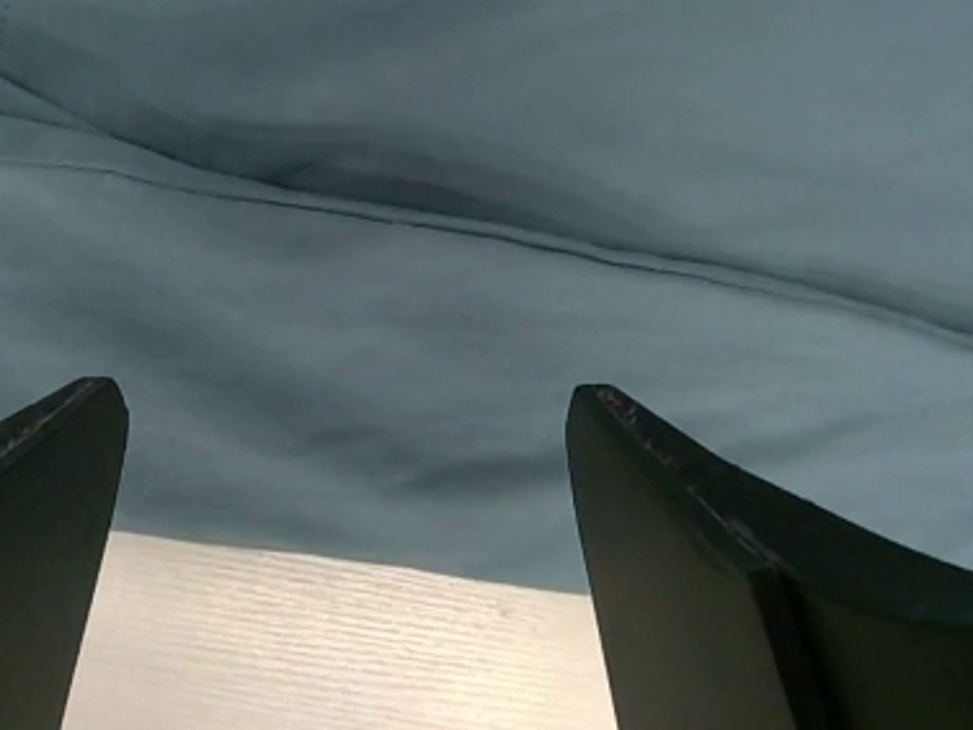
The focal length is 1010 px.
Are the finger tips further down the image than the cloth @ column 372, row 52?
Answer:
yep
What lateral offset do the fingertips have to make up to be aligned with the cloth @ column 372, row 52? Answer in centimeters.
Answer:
0.3 cm to the right
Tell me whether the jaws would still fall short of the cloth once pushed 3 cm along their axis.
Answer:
yep
